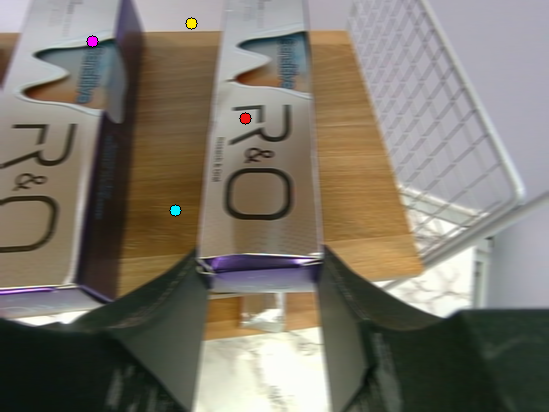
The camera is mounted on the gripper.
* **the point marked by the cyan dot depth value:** 17.7 cm
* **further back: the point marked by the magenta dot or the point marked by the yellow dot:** The point marked by the yellow dot
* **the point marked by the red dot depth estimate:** 14.6 cm
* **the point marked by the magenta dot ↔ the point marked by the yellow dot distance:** 25.2 cm
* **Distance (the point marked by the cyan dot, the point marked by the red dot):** 6.4 cm
